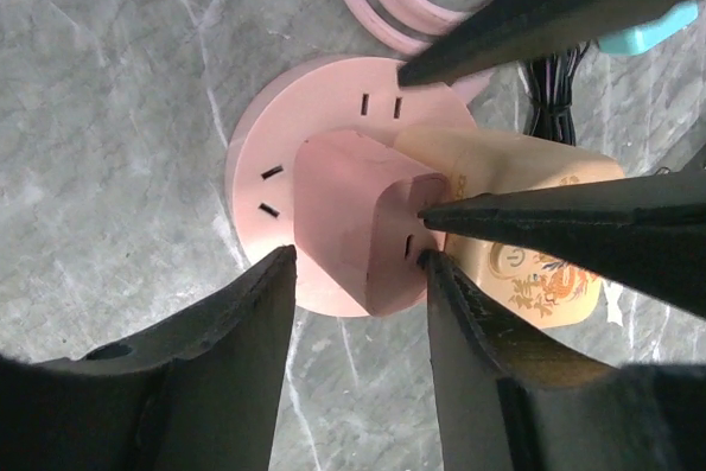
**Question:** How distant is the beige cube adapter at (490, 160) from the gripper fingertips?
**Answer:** 4.7 centimeters

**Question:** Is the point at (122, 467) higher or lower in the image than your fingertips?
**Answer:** Lower

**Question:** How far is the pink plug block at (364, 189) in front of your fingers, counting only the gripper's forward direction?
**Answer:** 0.6 centimeters

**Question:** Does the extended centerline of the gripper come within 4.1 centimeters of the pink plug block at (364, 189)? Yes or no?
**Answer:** Yes

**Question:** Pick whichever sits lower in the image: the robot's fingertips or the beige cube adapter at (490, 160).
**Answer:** The robot's fingertips

